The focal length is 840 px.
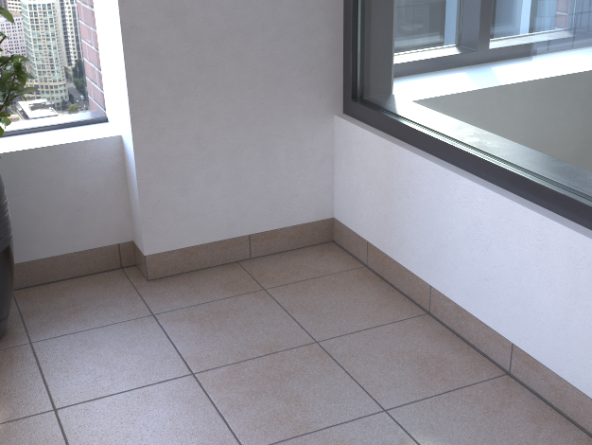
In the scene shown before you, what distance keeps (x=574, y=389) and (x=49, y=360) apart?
148 cm

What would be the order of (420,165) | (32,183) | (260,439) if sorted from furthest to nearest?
(32,183) > (420,165) > (260,439)

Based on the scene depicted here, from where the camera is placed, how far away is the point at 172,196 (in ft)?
9.50

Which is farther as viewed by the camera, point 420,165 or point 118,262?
point 118,262

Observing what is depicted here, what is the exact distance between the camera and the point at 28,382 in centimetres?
236

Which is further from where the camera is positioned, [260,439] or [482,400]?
[482,400]

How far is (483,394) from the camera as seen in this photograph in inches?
89.8

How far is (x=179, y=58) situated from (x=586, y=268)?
1.44 meters

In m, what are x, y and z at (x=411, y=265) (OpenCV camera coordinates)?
(0.38, 0.14, 2.76)

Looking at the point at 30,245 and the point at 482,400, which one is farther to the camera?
the point at 30,245

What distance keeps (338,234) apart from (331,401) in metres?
1.05

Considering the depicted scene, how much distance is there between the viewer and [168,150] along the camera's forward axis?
2832mm

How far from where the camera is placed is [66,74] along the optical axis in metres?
2.94

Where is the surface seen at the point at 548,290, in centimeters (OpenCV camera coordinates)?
(64, 17, 216)

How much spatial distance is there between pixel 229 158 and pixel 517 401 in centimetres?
129

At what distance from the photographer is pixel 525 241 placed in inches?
87.2

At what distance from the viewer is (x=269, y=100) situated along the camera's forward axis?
9.63ft

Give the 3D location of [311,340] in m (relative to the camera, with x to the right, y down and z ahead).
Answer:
(0.05, 0.36, 2.56)

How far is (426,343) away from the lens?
254 cm

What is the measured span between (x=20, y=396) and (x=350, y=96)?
152 cm

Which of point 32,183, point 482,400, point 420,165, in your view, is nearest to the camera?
point 482,400

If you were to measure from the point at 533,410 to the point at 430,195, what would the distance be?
2.35ft

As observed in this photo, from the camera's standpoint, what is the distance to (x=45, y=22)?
285cm
